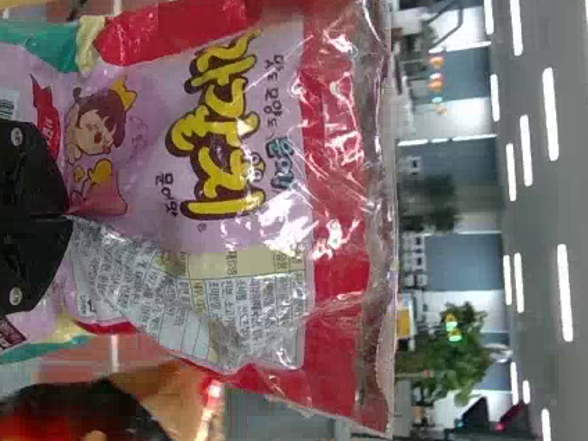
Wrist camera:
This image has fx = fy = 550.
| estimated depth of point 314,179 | 5.5 in |
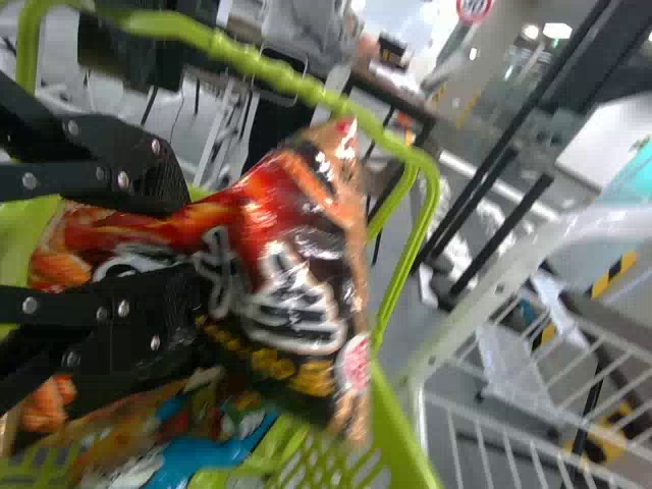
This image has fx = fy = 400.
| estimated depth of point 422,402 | 11.5 in |
